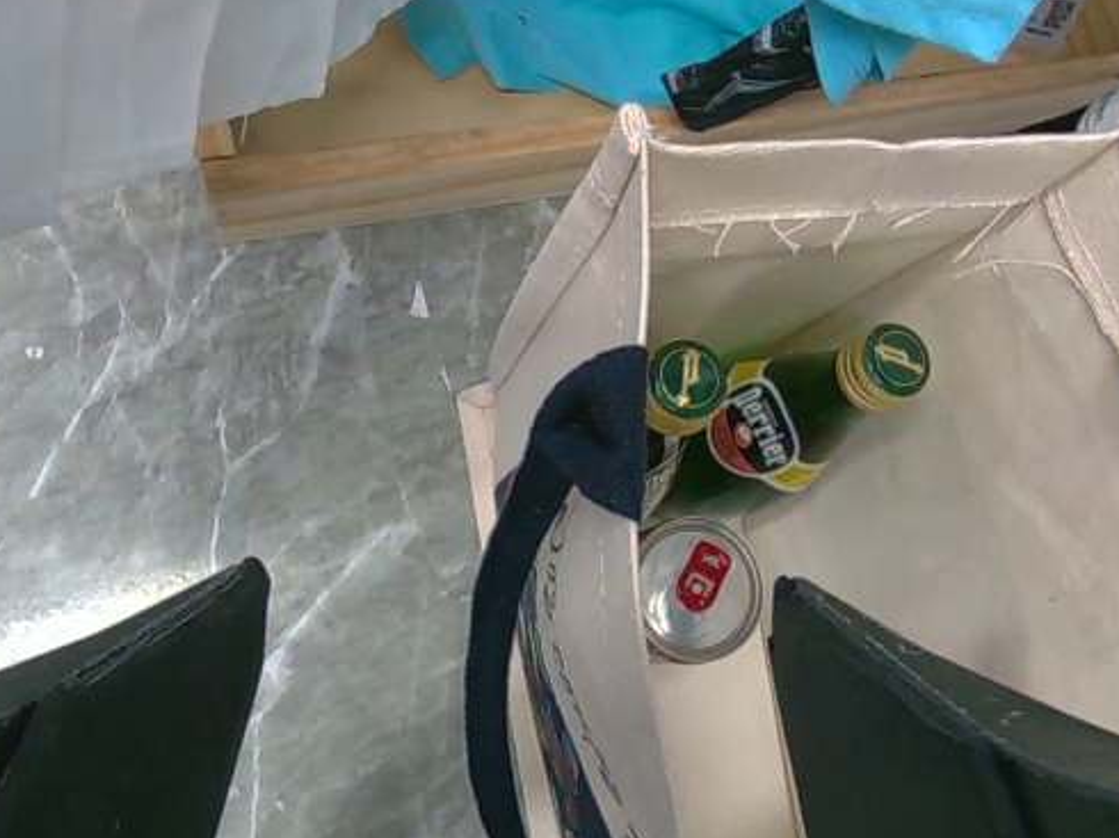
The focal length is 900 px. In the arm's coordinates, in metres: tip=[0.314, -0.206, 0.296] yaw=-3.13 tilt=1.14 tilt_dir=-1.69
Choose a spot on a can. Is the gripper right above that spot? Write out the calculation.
Can: at (699, 567)
Spot straight below the gripper: (380, 662)
Error right in the image ~ 0.099 m
Error up in the image ~ 0.030 m
Image right, in the arm's axes = (cos(yaw), sin(yaw)) = (cos(-3.13), sin(-3.13)) = (-1.000, -0.012)
Image up, in the arm's axes = (-sin(yaw), cos(yaw)) = (0.012, -1.000)
Move = error right * image right + error up * image up = 0.099 * (-1.000, -0.012) + 0.030 * (0.012, -1.000) = (-0.099, -0.031) m
Target = tip + move = (0.314, -0.206) + (-0.099, -0.031) = (0.215, -0.237) m
Distance to move = sqrt((-0.099)**2 + (-0.031)**2) = 0.104 m
Lined up (within 0.02 m)? 0.104 >= 0.02, so no
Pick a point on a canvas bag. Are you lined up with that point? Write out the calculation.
Canvas bag: at (1053, 537)
Spot straight below the gripper: (380, 662)
Error right in the image ~ 0.202 m
Error up in the image ~ 0.038 m
Image right, in the arm's axes = (cos(yaw), sin(yaw)) = (cos(-3.13), sin(-3.13)) = (-1.000, -0.012)
Image up, in the arm's axes = (-sin(yaw), cos(yaw)) = (0.012, -1.000)
Move = error right * image right + error up * image up = 0.202 * (-1.000, -0.012) + 0.038 * (0.012, -1.000) = (-0.202, -0.040) m
Target = tip + move = (0.314, -0.206) + (-0.202, -0.040) = (0.112, -0.246) m
Distance to move = sqrt((-0.202)**2 + (-0.040)**2) = 0.206 m
Lined up (within 0.02 m)? 0.206 >= 0.02, so no
